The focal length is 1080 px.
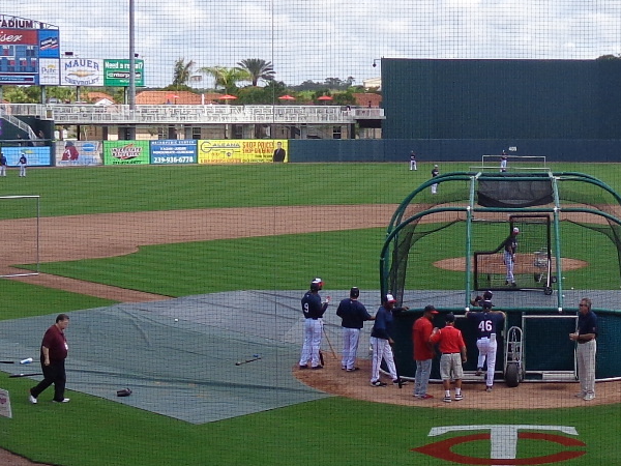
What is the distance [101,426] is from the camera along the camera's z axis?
50.3 ft

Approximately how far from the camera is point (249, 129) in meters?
64.0

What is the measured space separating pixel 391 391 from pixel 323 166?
41.3 meters

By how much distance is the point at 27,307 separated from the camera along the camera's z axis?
952 inches

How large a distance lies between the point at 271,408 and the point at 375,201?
28.8m

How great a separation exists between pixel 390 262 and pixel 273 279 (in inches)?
315

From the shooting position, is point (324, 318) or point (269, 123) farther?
point (269, 123)

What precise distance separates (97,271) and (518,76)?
12814 millimetres

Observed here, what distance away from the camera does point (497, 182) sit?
789 inches

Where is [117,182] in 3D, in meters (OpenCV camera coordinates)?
(-8.60, -2.39, 53.47)

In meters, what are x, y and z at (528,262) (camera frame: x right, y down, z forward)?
(5.21, 0.73, 25.76)

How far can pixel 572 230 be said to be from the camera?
33.0 m

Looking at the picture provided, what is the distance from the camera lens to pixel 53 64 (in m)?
32.9

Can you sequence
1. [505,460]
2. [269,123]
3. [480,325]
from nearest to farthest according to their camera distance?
[505,460] < [480,325] < [269,123]

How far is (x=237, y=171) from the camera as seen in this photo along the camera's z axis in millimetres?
59945

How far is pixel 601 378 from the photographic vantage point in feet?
54.1

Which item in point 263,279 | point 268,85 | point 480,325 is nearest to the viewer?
point 480,325

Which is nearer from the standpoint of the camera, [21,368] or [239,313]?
[21,368]

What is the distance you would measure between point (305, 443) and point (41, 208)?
104 feet

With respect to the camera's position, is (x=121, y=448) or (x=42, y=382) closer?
(x=121, y=448)

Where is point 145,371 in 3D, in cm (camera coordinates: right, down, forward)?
(-247, 215, 1816)

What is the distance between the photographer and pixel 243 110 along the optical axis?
5677 centimetres

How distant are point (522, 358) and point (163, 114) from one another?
4124 cm
